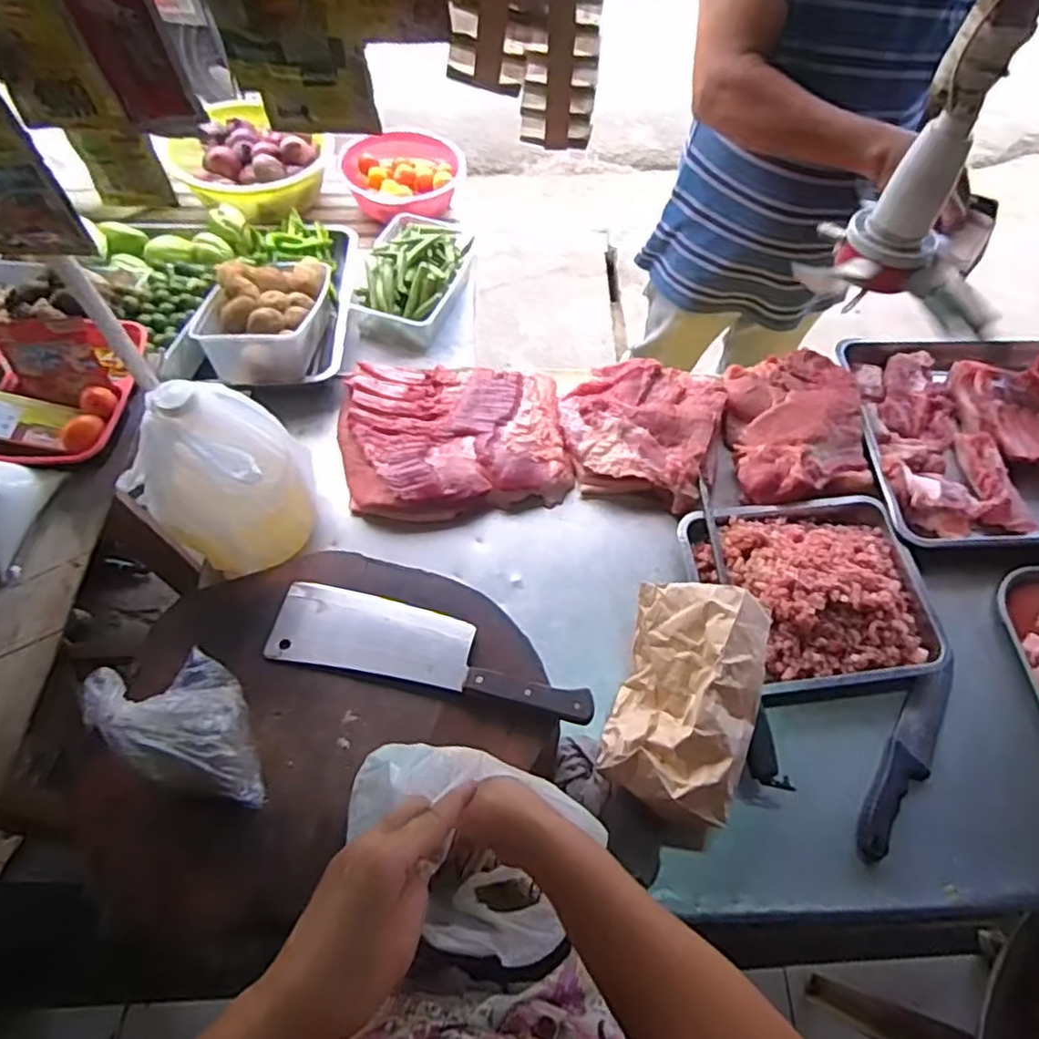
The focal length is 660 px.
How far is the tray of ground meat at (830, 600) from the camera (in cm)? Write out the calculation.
Edge pixels: (682, 519), (949, 690)
Actual size ≈ 41.0 cm
Size in the image = √((949 - 682)² + (690 - 519)²) = 317 px
Distance = focal length × actual size / size in the image = 660 × 41.0 / 317 = 85.4 cm
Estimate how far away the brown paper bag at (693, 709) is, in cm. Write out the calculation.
Edge pixels: (717, 583), (655, 814)
Actual size ≈ 26.9 cm
Size in the image = √((717 - 655)² + (814 - 583)²) = 239 px
Distance = focal length × actual size / size in the image = 660 × 26.9 / 239 = 74.3 cm
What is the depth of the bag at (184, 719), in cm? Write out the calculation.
Edge pixels: (83, 721), (249, 721)
Actual size ≈ 15.5 cm
Size in the image = 249 - 83 = 166 px
Distance = focal length × actual size / size in the image = 660 × 15.5 / 166 = 61.6 cm
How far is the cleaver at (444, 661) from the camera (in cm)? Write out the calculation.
Edge pixels: (273, 624), (589, 691)
Actual size ≈ 35.5 cm
Size in the image = √((589 - 273)² + (691 - 624)²) = 323 px
Distance = focal length × actual size / size in the image = 660 × 35.5 / 323 = 72.5 cm
